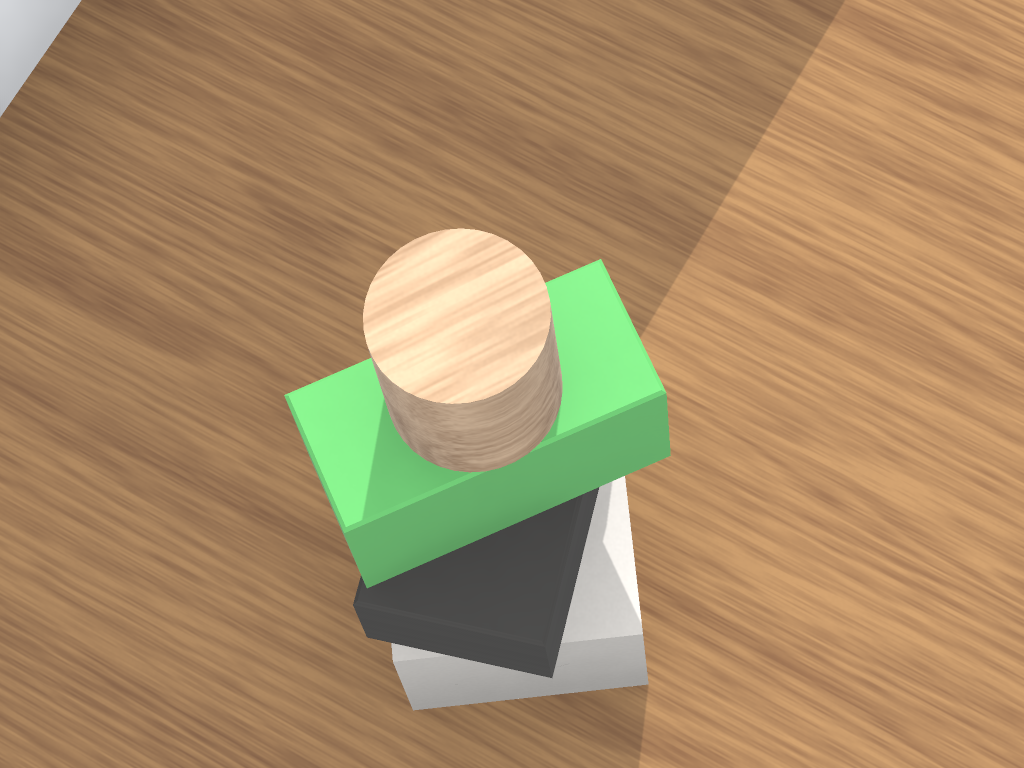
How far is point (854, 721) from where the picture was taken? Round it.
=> Around 60 cm.
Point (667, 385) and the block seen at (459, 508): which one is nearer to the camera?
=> The block seen at (459, 508).
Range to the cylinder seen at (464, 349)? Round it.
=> Around 49 cm.
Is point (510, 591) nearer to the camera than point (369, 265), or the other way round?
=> Point (510, 591).
